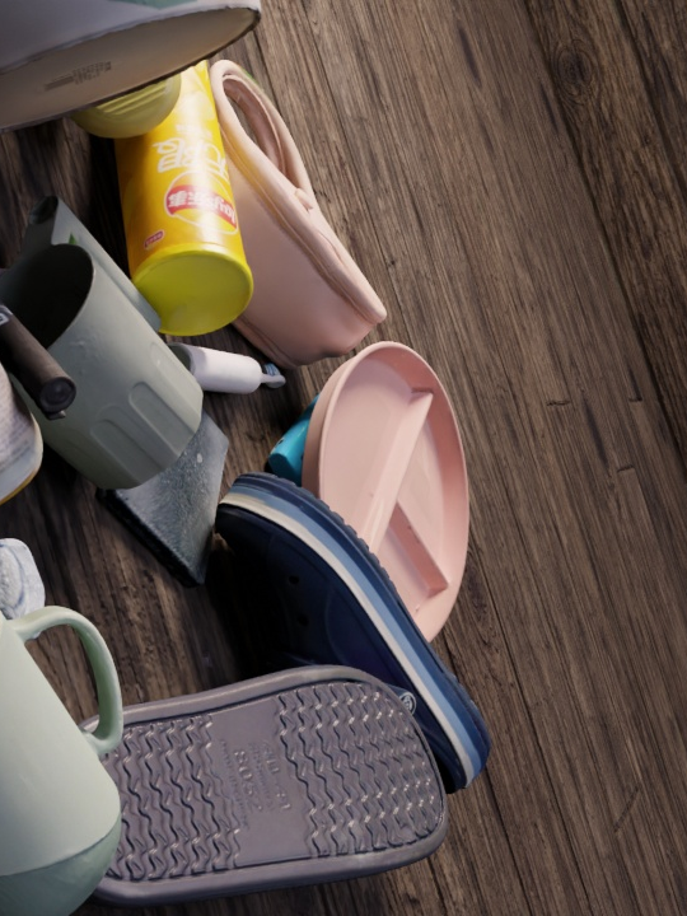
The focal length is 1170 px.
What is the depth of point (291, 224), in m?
0.828
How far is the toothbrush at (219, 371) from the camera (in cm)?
76.9
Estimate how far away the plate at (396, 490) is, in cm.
86.0
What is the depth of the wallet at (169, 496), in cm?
69.5
